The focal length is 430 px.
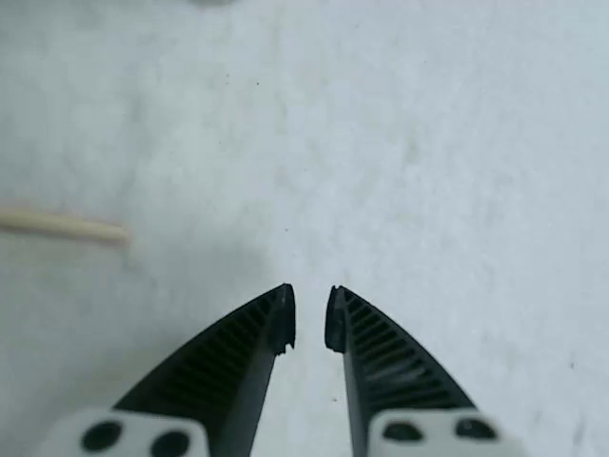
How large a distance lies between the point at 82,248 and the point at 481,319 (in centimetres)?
14.6

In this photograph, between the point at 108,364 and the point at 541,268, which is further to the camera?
the point at 541,268

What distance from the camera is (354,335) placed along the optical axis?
106mm

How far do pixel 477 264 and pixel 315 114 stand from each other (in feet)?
0.293

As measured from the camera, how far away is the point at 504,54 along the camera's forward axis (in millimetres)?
207

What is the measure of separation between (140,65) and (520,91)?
168 millimetres

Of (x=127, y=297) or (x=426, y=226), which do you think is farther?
(x=426, y=226)

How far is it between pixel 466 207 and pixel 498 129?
0.043m

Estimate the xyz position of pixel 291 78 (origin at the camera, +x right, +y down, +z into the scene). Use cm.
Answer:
(-0.9, -5.8, 16.5)

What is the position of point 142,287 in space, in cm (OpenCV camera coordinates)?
(-5.3, 1.8, 13.2)

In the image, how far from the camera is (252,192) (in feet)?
0.494

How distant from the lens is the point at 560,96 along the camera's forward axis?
214 millimetres

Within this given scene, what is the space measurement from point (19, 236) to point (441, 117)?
0.161 meters

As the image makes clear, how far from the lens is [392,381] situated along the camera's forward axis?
91 millimetres

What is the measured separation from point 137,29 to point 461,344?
0.538 ft

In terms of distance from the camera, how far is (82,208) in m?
0.131

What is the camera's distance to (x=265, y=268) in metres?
0.147

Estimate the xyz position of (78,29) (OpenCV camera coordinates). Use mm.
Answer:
(-78, -66, 141)

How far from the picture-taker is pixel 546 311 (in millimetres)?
184

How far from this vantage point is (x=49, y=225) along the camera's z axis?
0.127 m

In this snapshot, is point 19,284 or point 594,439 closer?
point 19,284
